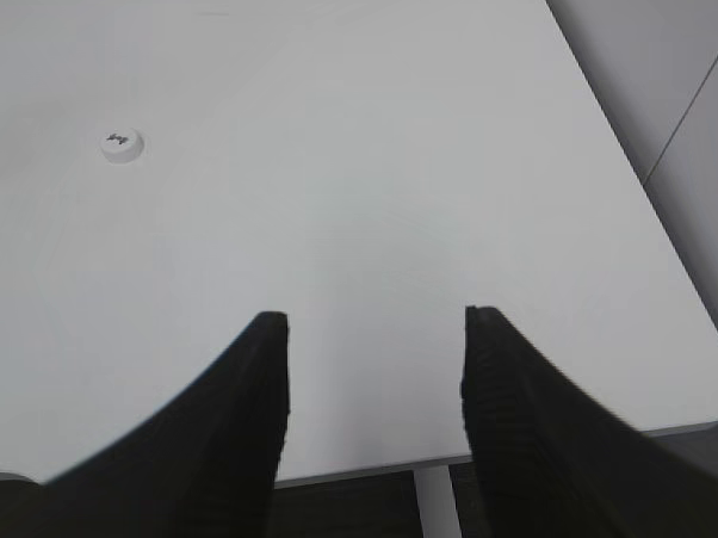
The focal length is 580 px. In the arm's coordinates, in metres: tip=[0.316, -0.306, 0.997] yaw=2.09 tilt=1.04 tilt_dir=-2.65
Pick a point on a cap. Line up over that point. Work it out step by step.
Cap: at (123, 146)
Going straight down, the gripper lands at: (348, 528)
Offset right in the image ~ -0.174 m
Offset up in the image ~ 0.262 m
Image right, in the arm's axes = (cos(yaw), sin(yaw)) = (cos(2.09), sin(2.09)) = (-0.496, 0.868)
Image up, in the arm's axes = (-sin(yaw), cos(yaw)) = (-0.868, -0.496)
Move = offset right * image right + offset up * image up = -0.174 * (-0.496, 0.868) + 0.262 * (-0.868, -0.496) = (-0.141, -0.281) m
Goal = tip + move = (0.316, -0.306) + (-0.141, -0.281) = (0.175, -0.587) m
Distance to move = sqrt((-0.141)**2 + (-0.281)**2) = 0.314 m
Lined up already (within 0.02 m)? 0.314 >= 0.02, so no
